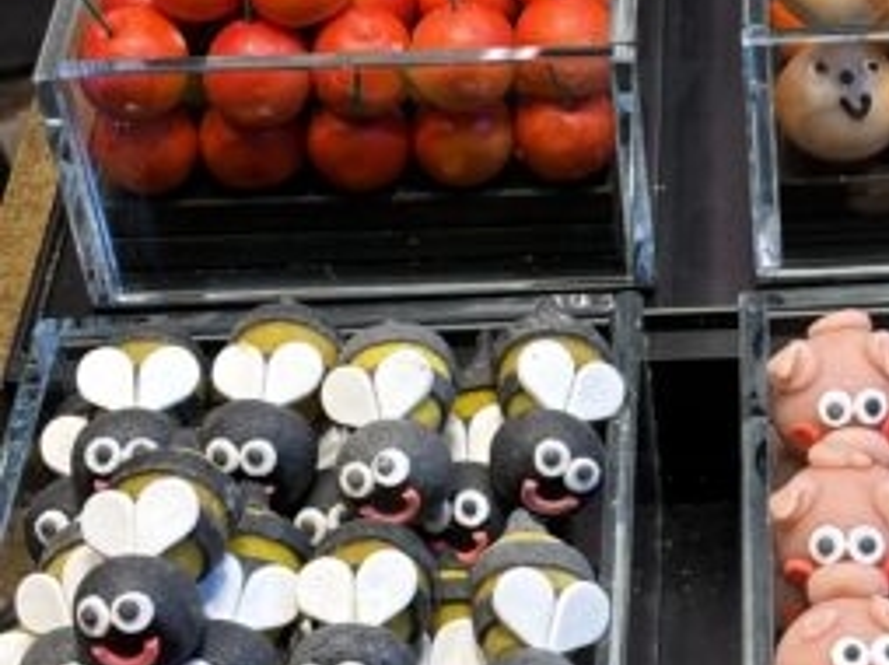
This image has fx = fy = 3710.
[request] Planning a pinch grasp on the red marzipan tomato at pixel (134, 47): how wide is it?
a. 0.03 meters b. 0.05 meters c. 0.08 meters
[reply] a. 0.03 meters
